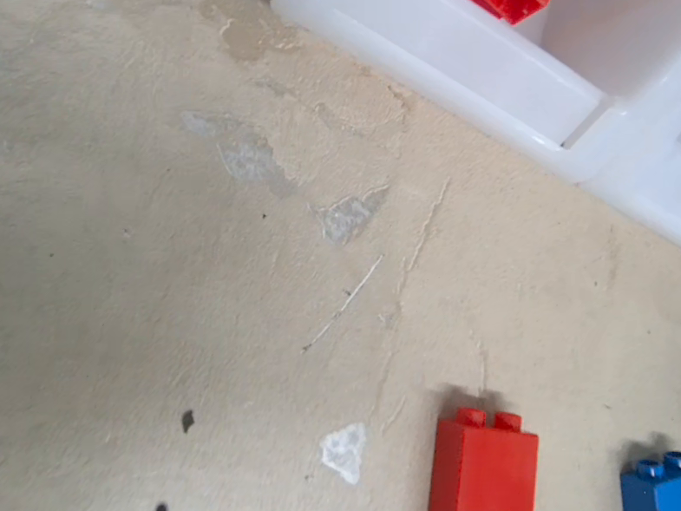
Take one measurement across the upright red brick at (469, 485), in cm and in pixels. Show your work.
True span ~ 3.6 cm
Opposite edges: (431, 481), (535, 493)
Span in the image = sqrt((535 - 431)**2 + (493 - 481)**2) = 105 px
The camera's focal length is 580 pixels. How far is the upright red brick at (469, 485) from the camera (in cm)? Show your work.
Distance = focal length * true span / span in the image = 580 * 3.6 / 105 = 19.9 cm
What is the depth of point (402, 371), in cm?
19.9
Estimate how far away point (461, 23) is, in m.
0.168
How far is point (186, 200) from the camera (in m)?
0.176
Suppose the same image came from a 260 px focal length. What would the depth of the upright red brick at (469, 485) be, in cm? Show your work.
Distance = focal length * true span / span in the image = 260 * 3.6 / 105 = 8.9 cm
